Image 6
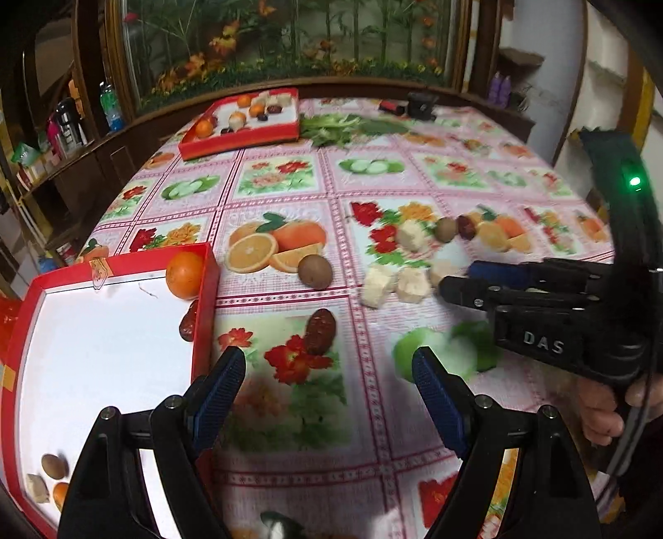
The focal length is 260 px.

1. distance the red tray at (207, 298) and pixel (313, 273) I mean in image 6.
73 mm
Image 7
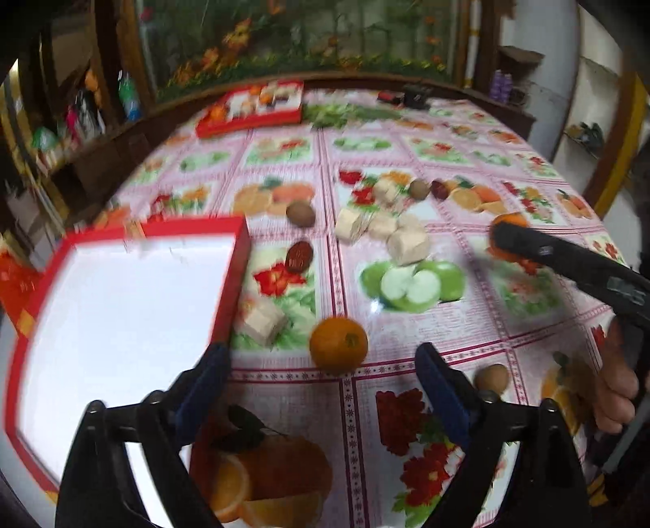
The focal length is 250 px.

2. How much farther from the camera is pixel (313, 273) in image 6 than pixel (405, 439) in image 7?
63 mm
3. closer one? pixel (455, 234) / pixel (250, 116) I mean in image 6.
Pixel (455, 234)
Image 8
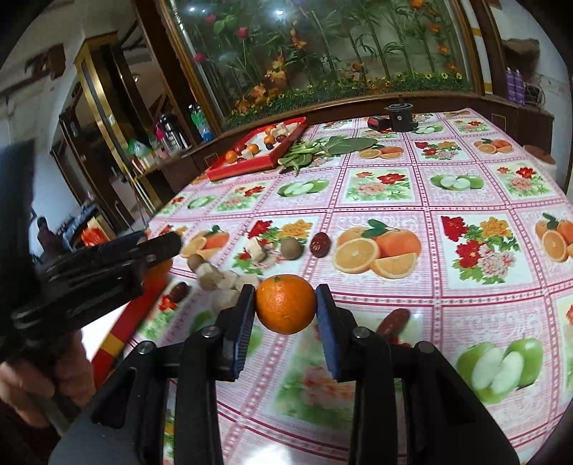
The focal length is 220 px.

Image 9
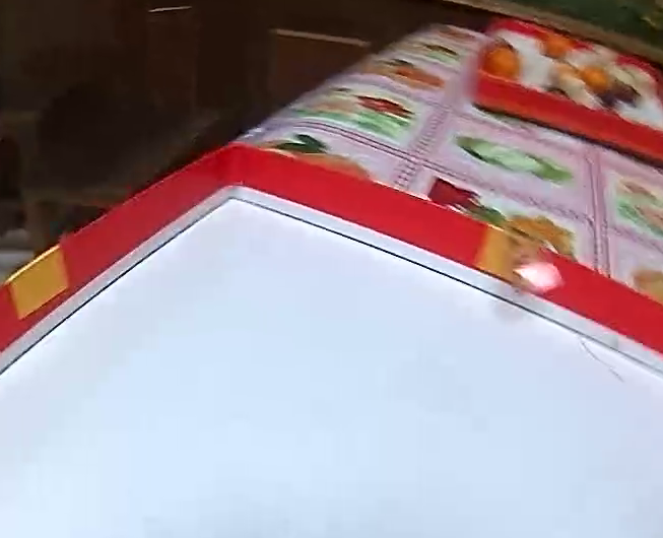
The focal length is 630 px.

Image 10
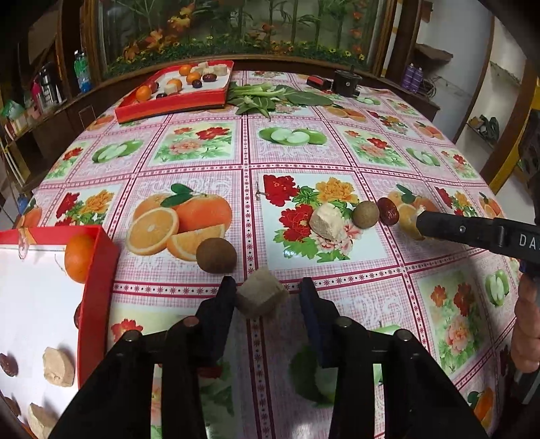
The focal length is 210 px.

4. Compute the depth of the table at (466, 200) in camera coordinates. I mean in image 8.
199 mm
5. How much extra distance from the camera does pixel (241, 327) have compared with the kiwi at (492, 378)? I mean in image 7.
47 mm
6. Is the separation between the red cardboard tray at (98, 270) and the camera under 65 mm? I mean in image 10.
Nope
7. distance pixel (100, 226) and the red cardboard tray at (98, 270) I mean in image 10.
30 mm
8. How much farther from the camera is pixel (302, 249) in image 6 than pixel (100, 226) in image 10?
107 mm
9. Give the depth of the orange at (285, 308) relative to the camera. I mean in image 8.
103 mm
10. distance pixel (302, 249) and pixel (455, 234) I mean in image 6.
142 mm
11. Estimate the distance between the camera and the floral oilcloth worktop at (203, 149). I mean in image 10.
214 mm
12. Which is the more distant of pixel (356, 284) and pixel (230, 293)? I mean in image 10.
Pixel (356, 284)
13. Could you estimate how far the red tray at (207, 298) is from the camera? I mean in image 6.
154 mm
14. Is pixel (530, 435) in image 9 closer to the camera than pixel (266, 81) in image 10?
Yep
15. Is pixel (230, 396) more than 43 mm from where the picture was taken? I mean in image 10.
Yep
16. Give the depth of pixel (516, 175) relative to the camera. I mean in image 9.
407 mm
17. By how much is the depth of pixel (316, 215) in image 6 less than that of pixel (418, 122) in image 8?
189 mm
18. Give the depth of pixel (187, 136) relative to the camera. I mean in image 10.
233 mm
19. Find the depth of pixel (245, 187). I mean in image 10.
182 mm
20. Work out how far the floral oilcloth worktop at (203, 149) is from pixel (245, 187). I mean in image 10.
81 mm
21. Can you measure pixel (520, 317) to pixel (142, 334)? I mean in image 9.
154 mm
